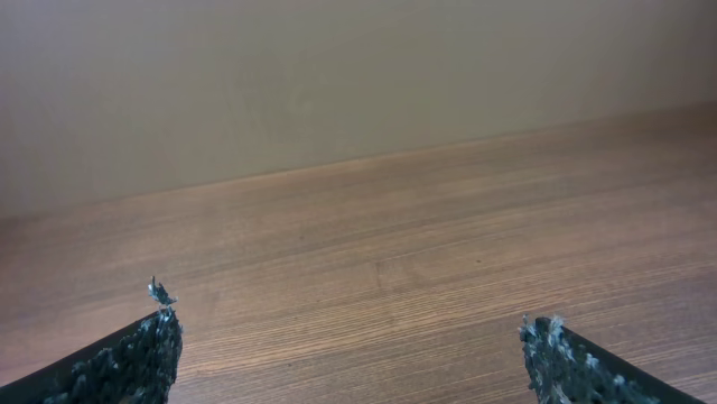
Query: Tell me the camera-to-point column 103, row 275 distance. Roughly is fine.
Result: Approximately 16 inches.
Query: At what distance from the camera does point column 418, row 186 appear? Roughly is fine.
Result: Approximately 20 inches.
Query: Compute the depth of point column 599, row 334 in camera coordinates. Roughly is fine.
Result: Approximately 11 inches.
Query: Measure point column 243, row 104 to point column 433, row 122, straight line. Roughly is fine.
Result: Approximately 12 inches.
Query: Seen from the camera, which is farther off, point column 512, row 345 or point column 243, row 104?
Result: Point column 243, row 104.
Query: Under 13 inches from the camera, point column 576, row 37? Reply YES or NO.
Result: NO.
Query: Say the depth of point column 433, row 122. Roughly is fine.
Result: Approximately 25 inches.
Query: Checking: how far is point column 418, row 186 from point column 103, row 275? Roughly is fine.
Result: Approximately 16 inches.
